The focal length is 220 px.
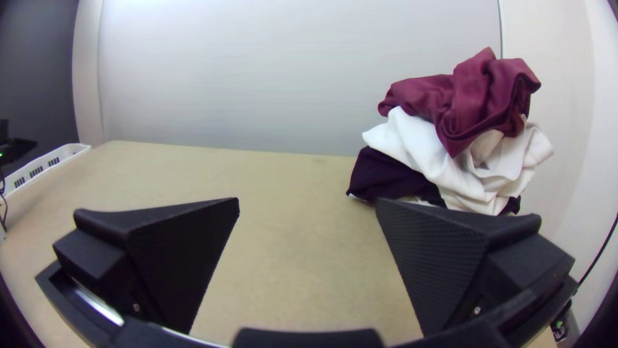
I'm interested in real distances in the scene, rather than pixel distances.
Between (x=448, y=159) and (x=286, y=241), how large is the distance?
217 mm

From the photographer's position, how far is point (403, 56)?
22.34 inches

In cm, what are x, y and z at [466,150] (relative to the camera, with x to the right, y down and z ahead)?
(14.3, 0.2, 16.5)

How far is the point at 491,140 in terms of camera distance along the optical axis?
0.483ft

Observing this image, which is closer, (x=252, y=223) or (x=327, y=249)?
(x=327, y=249)

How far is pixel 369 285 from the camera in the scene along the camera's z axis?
0.653 feet

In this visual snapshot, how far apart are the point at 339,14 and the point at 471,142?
1.838ft

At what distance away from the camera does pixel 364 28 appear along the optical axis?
56.0 cm

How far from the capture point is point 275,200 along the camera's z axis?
0.37m

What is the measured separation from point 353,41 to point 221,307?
65.9cm

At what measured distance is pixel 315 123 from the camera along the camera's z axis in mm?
674

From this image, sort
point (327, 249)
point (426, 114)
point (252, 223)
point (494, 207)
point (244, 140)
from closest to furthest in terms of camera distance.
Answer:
point (494, 207), point (426, 114), point (327, 249), point (252, 223), point (244, 140)

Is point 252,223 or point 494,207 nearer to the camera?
point 494,207

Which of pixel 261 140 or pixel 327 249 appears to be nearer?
pixel 327 249

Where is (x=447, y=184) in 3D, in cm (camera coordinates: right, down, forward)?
(13.2, 3.5, 18.1)

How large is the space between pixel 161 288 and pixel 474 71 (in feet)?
0.89

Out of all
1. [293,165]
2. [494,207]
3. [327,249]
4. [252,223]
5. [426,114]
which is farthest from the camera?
[293,165]

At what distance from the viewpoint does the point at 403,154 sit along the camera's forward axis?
258mm

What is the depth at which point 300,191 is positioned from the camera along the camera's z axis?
1.293ft

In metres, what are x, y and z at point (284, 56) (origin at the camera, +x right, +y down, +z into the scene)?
(-0.076, -0.275, 0.624)

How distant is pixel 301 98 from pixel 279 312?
57.7 cm

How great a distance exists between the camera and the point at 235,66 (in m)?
0.66

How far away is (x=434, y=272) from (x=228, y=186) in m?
0.40
